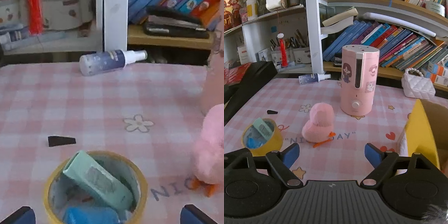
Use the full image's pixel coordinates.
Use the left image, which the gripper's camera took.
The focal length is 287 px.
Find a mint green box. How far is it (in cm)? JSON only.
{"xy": [99, 180], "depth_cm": 24.0}
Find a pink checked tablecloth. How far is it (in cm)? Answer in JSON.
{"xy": [32, 107], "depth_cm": 38.6}
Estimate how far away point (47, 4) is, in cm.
57.6
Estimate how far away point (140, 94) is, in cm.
41.3
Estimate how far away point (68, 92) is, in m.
0.418
